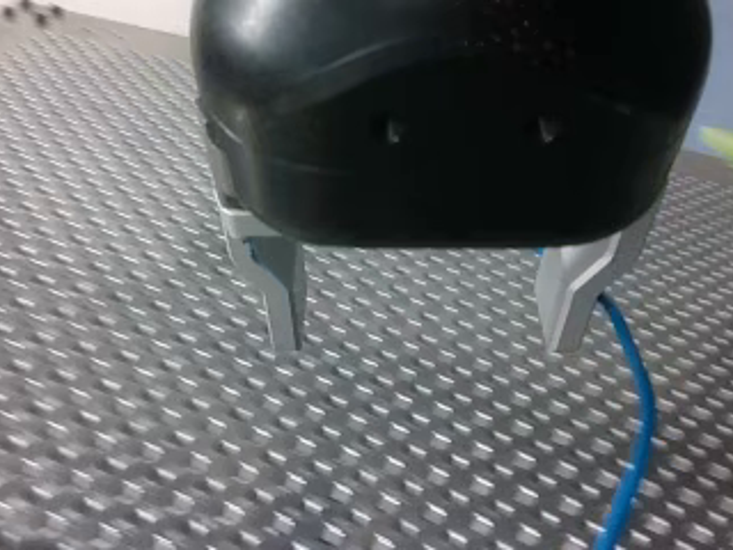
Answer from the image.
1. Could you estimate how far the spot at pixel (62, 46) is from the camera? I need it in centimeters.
around 60.4 centimeters
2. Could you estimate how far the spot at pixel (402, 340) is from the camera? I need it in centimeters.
around 37.4 centimeters
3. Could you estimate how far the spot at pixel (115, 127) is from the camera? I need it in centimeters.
around 50.6 centimeters
